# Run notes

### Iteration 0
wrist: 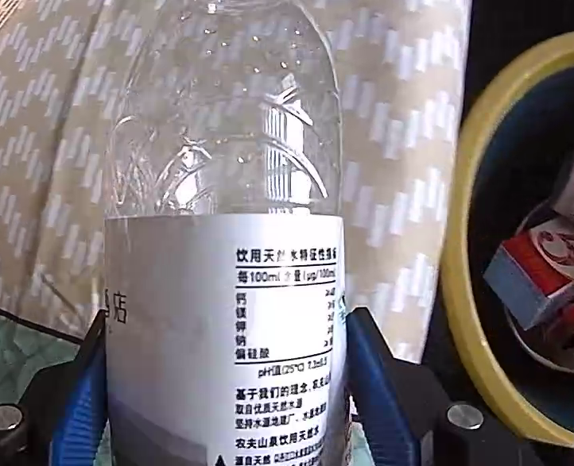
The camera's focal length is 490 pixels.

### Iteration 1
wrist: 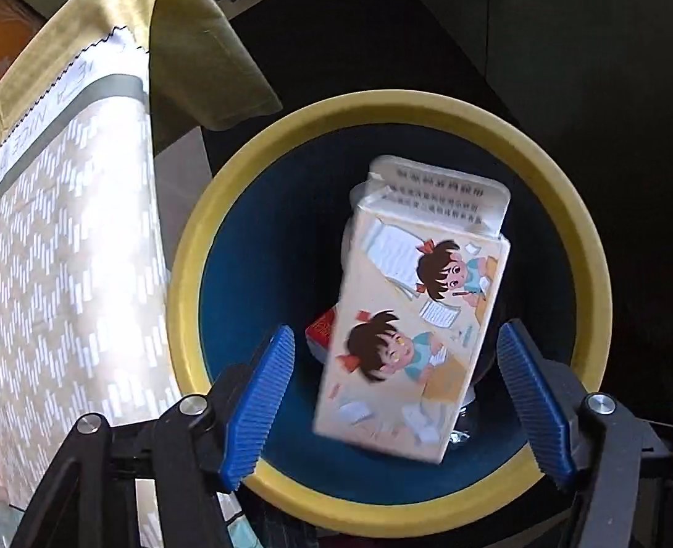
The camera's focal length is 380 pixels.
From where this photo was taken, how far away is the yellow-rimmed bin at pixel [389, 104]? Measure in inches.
The camera is 7.2 inches from the yellow-rimmed bin at pixel [389, 104].
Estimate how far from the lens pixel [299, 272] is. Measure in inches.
It's about 11.4 inches away.
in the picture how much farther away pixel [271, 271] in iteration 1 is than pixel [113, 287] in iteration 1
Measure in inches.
About 3.3 inches further away.
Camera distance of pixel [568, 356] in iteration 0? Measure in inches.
Around 12.8 inches.
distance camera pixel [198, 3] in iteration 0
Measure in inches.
The depth is 4.3 inches.
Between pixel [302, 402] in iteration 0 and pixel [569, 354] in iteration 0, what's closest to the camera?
Pretty sure it's pixel [302, 402] in iteration 0.
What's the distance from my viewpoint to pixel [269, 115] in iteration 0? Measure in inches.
It's roughly 4.1 inches from the lens.
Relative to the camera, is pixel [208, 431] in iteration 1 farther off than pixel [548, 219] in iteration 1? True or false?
False
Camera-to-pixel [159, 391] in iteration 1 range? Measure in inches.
Roughly 7.2 inches.
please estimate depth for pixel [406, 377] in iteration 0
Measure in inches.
It's roughly 3.7 inches from the lens.
